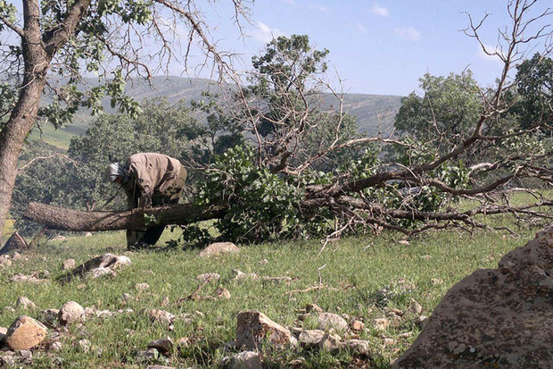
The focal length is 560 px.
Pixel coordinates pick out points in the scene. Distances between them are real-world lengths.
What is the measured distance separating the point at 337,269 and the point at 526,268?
403 centimetres

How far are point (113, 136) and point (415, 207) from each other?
35.3 meters

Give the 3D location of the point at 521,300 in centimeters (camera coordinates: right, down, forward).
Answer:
(126, 60, 288)

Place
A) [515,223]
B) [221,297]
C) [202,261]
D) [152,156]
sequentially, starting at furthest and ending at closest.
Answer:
1. [152,156]
2. [515,223]
3. [202,261]
4. [221,297]

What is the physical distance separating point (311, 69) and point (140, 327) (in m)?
9.58

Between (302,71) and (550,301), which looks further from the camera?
(302,71)

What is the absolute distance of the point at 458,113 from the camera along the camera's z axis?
96.3 ft

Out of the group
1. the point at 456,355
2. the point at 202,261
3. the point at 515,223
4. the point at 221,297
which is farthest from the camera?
the point at 515,223

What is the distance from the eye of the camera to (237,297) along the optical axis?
5.57 metres

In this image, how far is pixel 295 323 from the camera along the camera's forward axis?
468 centimetres

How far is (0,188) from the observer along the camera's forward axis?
8922mm

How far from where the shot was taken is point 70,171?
155 ft

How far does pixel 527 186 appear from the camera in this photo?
12109 mm

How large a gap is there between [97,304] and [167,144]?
40446 mm

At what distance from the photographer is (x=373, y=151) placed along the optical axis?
10742 millimetres

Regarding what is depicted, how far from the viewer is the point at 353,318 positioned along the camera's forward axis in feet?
15.8

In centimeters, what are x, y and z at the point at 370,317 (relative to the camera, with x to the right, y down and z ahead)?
(81, 114, 481)

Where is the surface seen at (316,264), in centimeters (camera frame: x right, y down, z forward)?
(52, 105, 741)

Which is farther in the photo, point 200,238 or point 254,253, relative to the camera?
point 200,238

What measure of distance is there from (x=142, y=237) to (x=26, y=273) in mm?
3592

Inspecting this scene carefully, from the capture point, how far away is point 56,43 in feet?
30.2

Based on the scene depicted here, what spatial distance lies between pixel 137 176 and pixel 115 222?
974 mm
